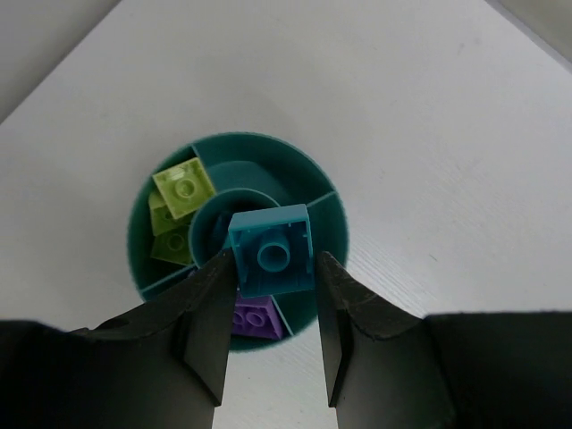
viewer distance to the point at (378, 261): 0.344 m
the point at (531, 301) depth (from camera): 0.362 m
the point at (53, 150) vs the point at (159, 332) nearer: The point at (159, 332)
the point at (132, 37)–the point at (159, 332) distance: 0.354 m
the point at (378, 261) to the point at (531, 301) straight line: 0.173 m
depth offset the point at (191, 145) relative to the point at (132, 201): -0.083 m
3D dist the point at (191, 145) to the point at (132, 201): 0.118 m
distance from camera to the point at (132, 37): 0.333 m
